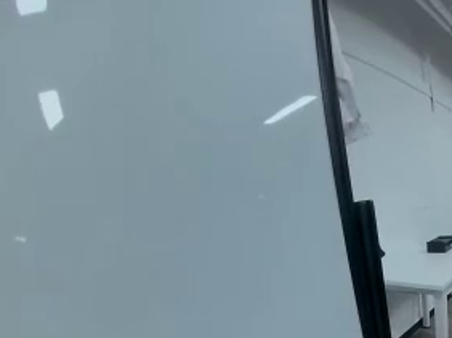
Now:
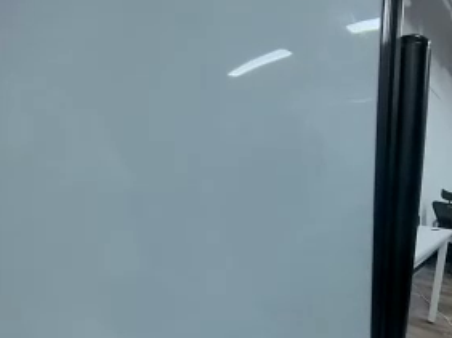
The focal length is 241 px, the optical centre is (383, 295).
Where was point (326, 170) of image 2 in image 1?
[322, 300]
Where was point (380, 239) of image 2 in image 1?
[363, 313]
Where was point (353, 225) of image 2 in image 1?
[342, 314]
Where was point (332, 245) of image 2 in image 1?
[332, 328]
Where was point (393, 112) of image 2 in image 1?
[355, 250]
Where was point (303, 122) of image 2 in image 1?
[308, 288]
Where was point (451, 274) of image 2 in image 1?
out of view
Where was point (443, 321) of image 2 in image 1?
out of view
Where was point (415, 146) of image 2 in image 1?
[374, 261]
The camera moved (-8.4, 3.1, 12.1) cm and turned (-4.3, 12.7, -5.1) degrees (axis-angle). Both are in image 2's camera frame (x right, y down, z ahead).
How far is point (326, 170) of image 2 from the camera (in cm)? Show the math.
Match in image 1: (322, 300)
Lens distortion: too large to triangulate
Depth ≈ 9.0 cm
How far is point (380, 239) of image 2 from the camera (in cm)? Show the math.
Match in image 1: (363, 313)
Lens distortion: small
Corrected for the turn = (363, 313) rotated by (4.3, -12.7, 5.1) degrees = (307, 291)
Shift in x = 307 − 380 = -73 px
Pixels from centre = 307 − 383 = -76 px
Depth = (focal length × move right − pixels from centre × move ahead) / shift = (241 × (-8.4) − (-76) × 12.1) / (-73) = (-2024.4 − (-919.6)) / (-73) = -1104.8 / (-73) = 15.1 cm
